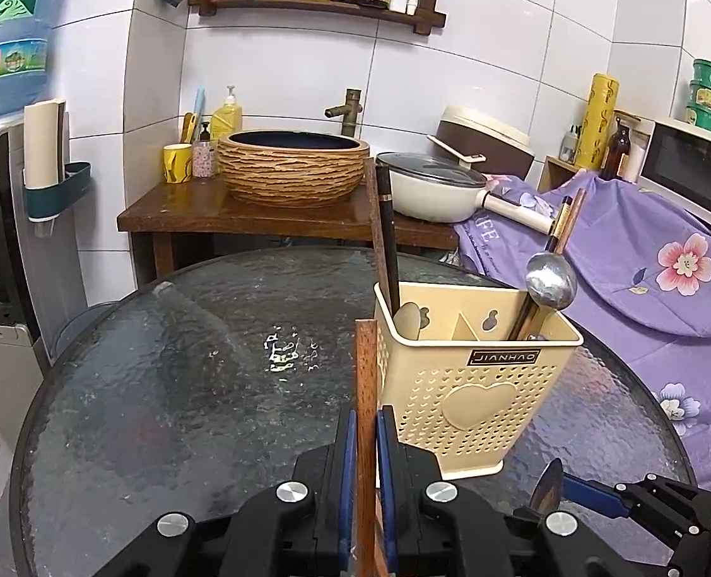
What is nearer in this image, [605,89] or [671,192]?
[671,192]

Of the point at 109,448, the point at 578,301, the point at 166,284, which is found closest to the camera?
the point at 109,448

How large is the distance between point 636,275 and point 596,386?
0.51 metres

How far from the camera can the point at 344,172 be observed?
861 mm

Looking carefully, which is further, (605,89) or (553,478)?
(605,89)

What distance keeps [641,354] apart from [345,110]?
988 mm

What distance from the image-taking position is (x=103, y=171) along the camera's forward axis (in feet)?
2.46

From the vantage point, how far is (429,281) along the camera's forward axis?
2.127ft

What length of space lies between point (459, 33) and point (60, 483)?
4.628 feet

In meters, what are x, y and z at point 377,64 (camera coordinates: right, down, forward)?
(0.063, -0.707, 1.072)

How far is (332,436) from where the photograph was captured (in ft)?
1.10

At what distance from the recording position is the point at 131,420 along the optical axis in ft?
1.01

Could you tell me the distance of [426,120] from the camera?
117.6cm

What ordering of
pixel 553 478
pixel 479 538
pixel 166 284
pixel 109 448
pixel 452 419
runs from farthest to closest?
pixel 166 284, pixel 109 448, pixel 452 419, pixel 553 478, pixel 479 538

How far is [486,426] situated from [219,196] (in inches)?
33.50

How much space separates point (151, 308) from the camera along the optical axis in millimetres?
469

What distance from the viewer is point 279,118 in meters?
1.12

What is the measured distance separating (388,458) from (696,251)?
95.7cm

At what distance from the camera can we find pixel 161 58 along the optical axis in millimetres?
815

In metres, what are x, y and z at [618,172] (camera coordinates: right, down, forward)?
(0.807, -0.378, 0.961)

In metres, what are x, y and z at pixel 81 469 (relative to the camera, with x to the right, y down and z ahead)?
(-0.241, 0.150, 0.246)

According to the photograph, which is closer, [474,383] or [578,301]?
[474,383]

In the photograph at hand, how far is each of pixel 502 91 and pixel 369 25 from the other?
19.59 inches
